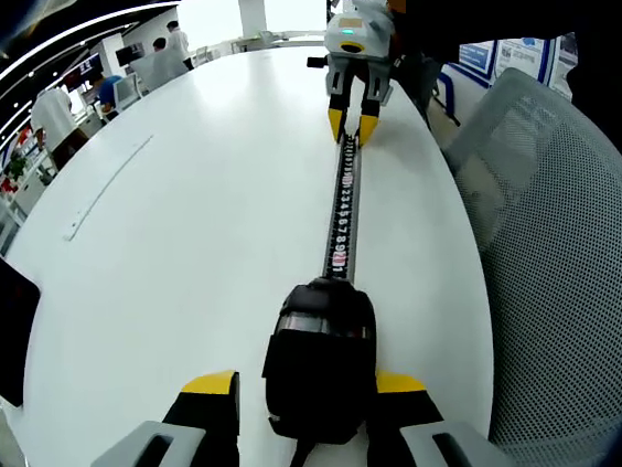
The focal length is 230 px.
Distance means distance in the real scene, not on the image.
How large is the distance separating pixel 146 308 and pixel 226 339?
9.4 cm

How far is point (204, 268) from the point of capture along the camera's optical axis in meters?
0.200

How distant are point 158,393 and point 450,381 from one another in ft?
0.768

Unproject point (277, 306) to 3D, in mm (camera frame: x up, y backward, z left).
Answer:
(-56, -176, 27)

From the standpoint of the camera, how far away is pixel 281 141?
0.327 metres

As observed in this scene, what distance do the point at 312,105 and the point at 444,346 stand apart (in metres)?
0.450

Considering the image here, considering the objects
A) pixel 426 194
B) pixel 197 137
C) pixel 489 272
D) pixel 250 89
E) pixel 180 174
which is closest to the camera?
pixel 489 272

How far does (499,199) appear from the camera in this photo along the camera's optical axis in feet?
0.720

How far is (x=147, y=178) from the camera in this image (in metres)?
0.307

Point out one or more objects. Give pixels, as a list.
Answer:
- black tape measure case (319, 359)

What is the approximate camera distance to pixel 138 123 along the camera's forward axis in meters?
0.530

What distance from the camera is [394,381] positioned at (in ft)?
0.265

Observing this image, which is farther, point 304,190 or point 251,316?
point 304,190

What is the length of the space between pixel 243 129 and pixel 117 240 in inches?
10.41

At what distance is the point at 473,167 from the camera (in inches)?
10.77

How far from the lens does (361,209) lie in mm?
236

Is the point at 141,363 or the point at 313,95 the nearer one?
the point at 141,363

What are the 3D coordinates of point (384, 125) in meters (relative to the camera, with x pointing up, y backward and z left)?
(0.189, -0.361, -0.124)
